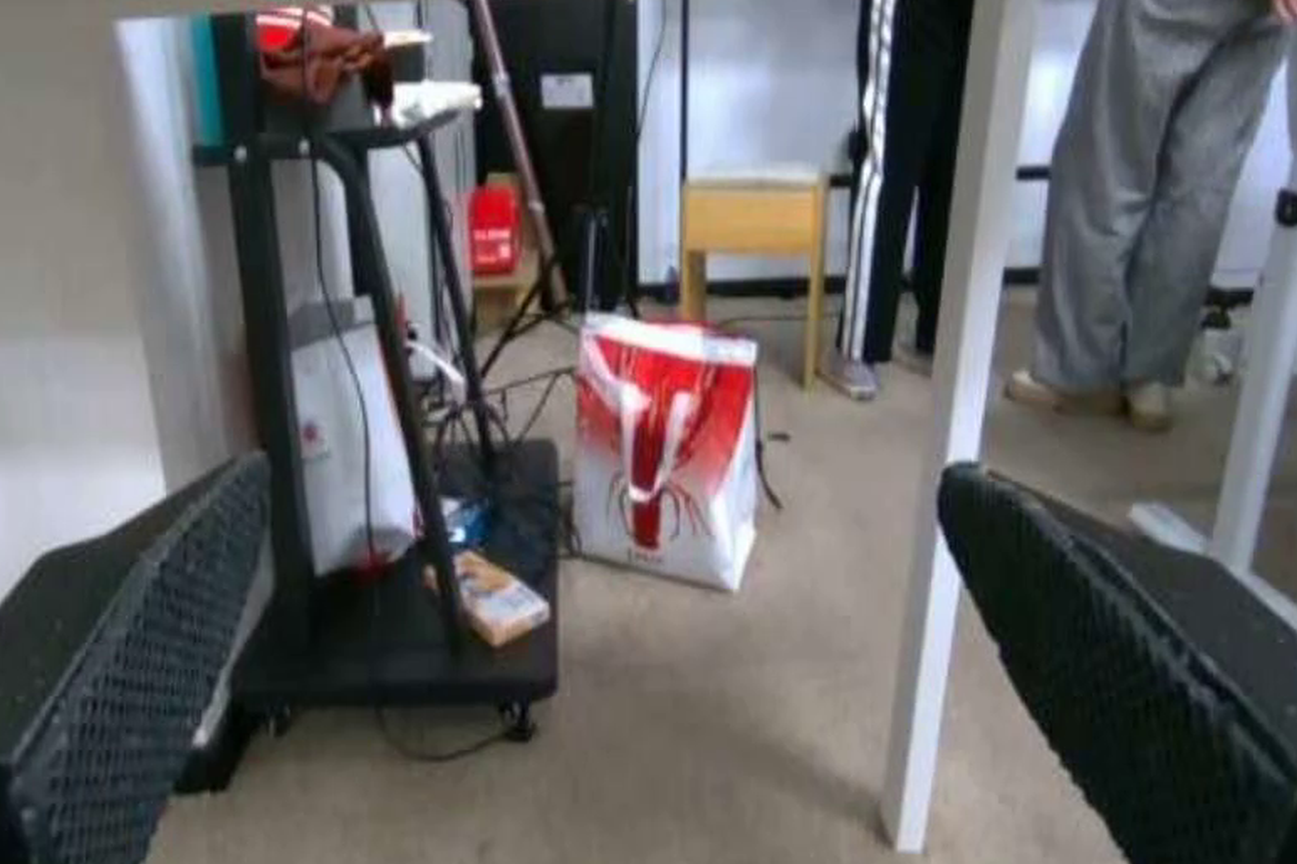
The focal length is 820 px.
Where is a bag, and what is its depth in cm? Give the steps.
Location: (665, 460)
Endpoints: (575, 450), (753, 455)
Span in pixels = √((753 - 575)² + (455 - 450)²) = 178 px
Actual span ≈ 29.1 cm
Depth = focal length · actual span / span in pixels = 820 · 29.1 / 178 = 134.1 cm
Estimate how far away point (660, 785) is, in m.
0.982
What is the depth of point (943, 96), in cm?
190.1
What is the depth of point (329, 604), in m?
1.174
